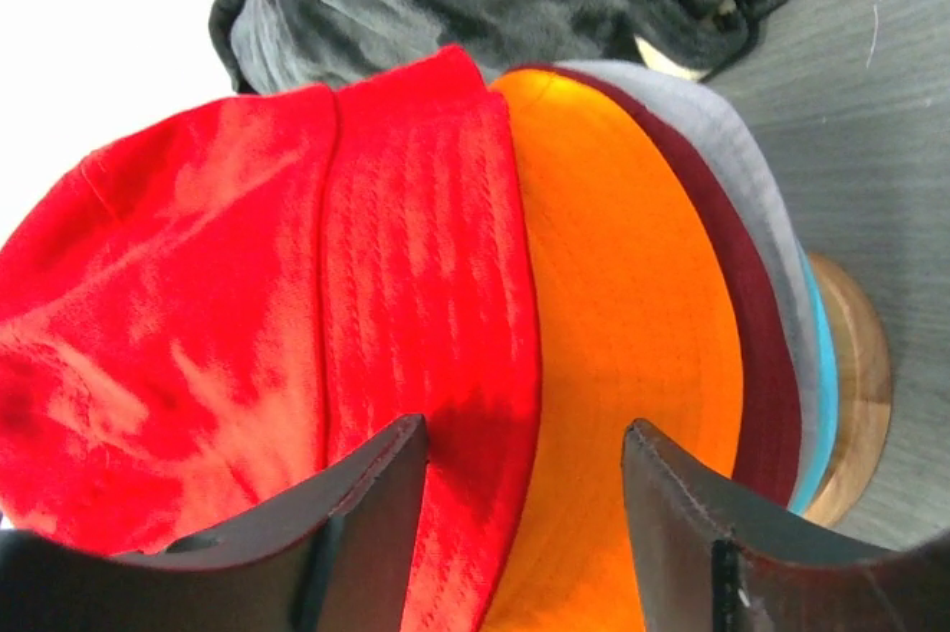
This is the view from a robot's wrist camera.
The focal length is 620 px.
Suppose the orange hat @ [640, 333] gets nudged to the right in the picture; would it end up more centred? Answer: no
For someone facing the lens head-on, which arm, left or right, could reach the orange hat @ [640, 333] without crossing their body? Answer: left
